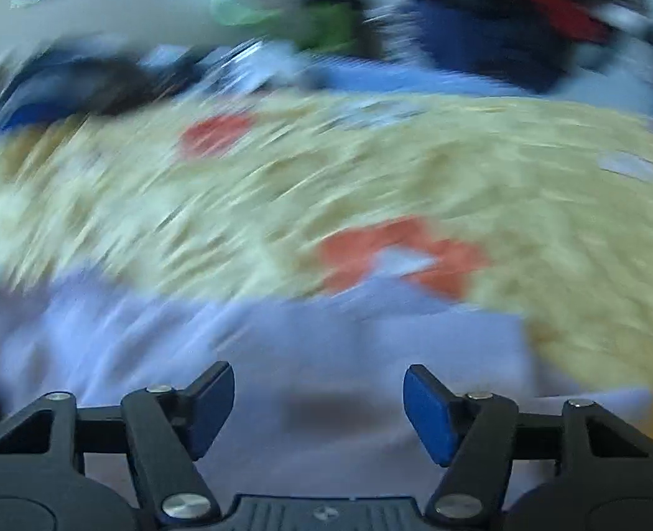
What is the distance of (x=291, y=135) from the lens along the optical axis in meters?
0.472

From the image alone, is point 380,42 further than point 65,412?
Yes

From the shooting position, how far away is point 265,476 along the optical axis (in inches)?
6.10

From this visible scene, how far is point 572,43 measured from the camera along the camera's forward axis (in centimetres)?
121.0

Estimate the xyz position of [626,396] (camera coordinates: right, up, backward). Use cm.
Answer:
(9.9, -4.3, -12.5)

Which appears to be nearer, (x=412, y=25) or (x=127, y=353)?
(x=127, y=353)

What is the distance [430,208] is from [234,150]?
22.1cm

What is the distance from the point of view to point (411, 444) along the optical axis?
16.1 centimetres

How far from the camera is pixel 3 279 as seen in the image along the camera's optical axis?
0.283 m

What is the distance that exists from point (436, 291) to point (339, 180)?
16.2 centimetres

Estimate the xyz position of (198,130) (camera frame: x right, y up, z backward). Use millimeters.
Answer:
(-150, 159, -515)

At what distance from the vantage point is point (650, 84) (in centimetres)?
109.8

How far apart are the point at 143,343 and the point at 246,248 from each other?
97mm

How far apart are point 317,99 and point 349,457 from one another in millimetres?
510

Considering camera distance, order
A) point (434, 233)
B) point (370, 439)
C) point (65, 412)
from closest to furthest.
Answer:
point (65, 412), point (370, 439), point (434, 233)

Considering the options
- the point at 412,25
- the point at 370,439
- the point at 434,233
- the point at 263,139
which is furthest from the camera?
the point at 412,25

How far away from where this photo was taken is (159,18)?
6.171ft

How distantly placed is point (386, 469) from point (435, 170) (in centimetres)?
27.4

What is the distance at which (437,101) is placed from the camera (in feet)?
1.770

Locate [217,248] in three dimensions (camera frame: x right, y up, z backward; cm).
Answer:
(-7.1, 1.1, -29.6)

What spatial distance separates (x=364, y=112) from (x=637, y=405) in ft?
1.491

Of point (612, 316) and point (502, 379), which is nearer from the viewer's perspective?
point (502, 379)

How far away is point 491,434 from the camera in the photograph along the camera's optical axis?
0.251 ft
